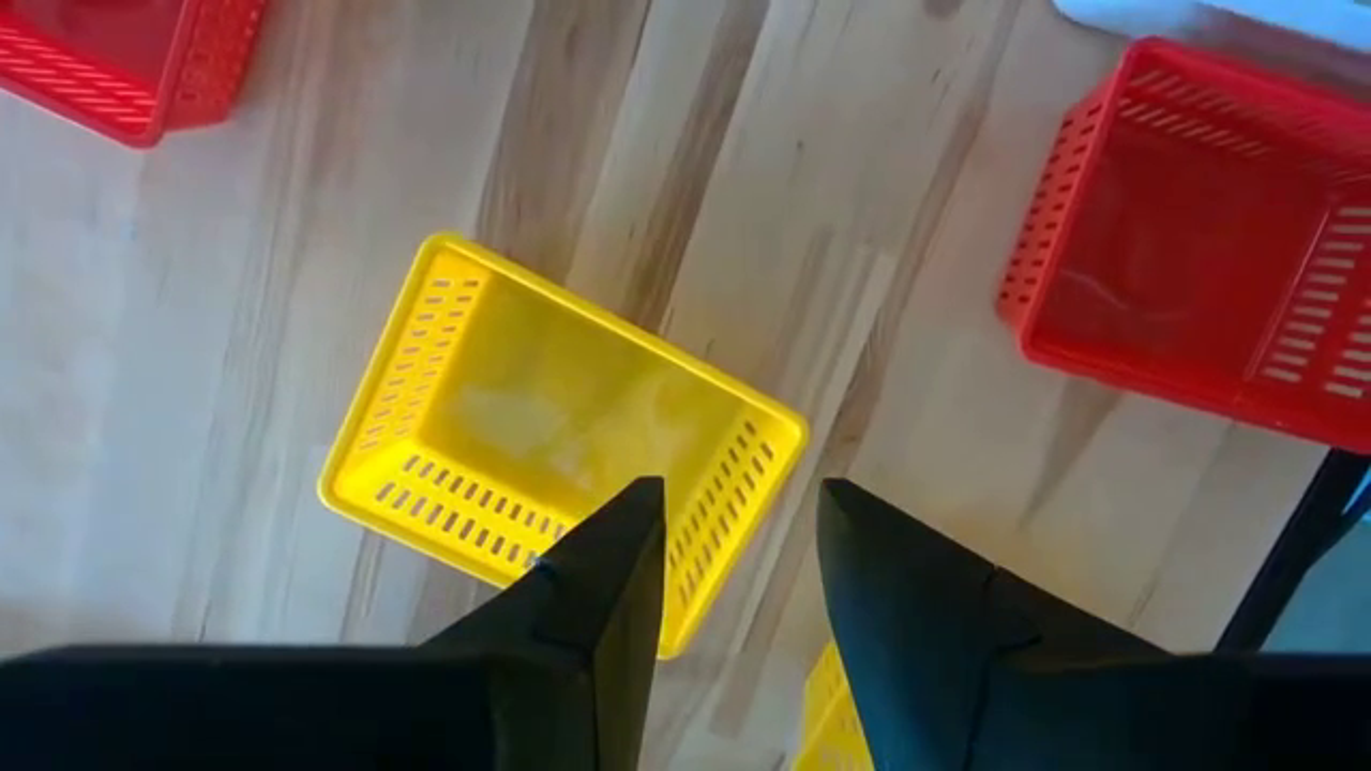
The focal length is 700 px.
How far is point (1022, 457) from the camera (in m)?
0.322
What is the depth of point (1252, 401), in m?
0.277
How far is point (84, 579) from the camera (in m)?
0.326
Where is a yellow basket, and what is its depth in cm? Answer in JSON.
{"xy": [558, 437], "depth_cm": 31.4}
